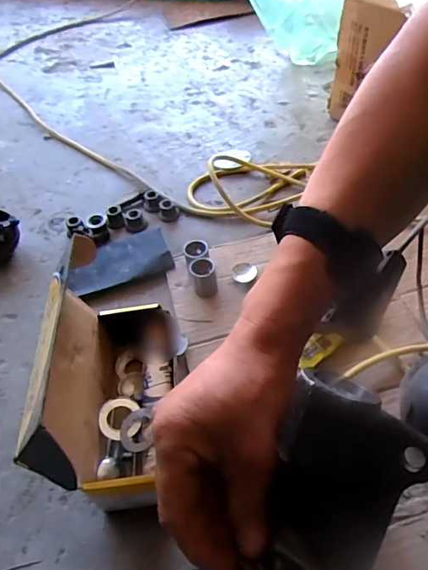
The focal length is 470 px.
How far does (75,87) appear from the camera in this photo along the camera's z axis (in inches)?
36.54

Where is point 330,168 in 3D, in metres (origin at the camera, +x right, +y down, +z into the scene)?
(0.073, -0.073, 0.291)

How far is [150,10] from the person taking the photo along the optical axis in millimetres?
1168

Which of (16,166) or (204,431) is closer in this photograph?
(204,431)

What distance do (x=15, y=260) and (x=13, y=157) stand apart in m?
0.25

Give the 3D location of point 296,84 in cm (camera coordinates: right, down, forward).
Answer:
(15.7, -38.3, 88.2)

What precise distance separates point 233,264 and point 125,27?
82.1 cm

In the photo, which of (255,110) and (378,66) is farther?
(255,110)

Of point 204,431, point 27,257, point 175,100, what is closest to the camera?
point 204,431

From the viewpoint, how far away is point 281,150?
753mm

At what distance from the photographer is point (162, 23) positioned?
1.11 metres

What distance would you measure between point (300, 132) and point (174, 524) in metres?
0.68

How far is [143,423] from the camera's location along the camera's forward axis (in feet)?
1.44

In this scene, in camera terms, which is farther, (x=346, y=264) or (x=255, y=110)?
(x=255, y=110)

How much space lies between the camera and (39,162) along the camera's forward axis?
77.2 cm

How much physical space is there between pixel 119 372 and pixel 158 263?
15.1 cm

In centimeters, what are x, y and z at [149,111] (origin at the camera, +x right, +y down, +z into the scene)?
(-11.8, -31.9, 85.7)

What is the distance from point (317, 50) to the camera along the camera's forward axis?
898mm

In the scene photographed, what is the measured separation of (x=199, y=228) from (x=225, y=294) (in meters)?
0.13

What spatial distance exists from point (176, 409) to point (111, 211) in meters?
0.44

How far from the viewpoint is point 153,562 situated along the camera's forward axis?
0.39 meters

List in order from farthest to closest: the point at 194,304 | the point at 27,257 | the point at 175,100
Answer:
the point at 175,100 → the point at 27,257 → the point at 194,304

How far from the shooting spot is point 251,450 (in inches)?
10.08
